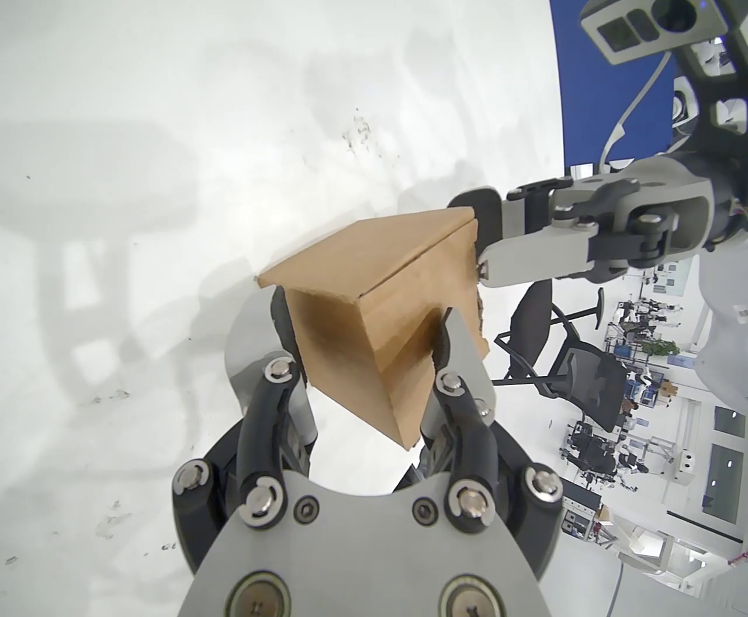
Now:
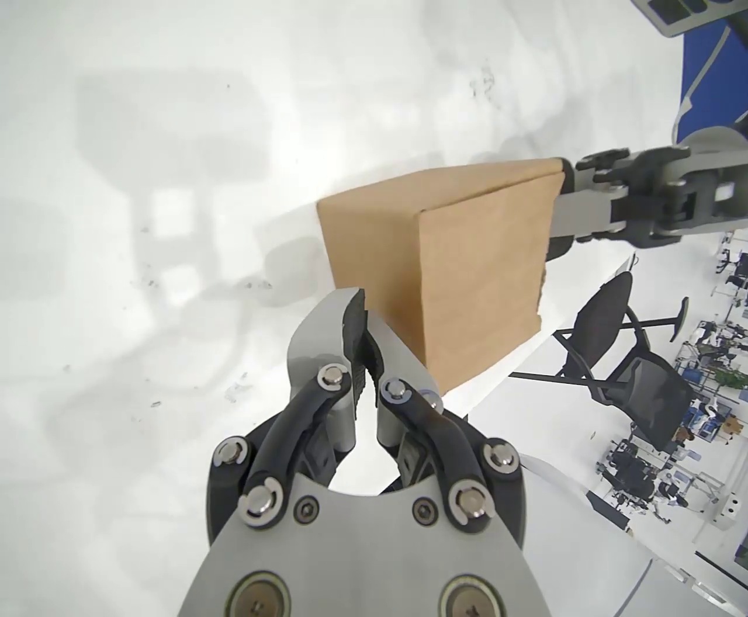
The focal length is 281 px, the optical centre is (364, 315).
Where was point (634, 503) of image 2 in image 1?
[601, 479]
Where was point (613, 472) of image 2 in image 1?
[576, 454]
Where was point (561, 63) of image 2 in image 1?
[438, 104]
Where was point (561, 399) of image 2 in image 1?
[514, 398]
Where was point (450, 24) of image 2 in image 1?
[308, 77]
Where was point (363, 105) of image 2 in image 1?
[214, 172]
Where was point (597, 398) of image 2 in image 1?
[544, 393]
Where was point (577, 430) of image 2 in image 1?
[535, 422]
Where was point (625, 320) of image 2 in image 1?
[553, 316]
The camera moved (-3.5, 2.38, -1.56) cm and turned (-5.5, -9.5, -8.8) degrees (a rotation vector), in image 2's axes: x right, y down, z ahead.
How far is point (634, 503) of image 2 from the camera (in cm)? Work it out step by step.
Same point in image 1: (601, 479)
Lens distortion: too large to triangulate
Depth ≈ 388.5 cm
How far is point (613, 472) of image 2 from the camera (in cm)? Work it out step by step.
Same point in image 1: (576, 454)
Lens distortion: too large to triangulate
Depth ≈ 389.8 cm
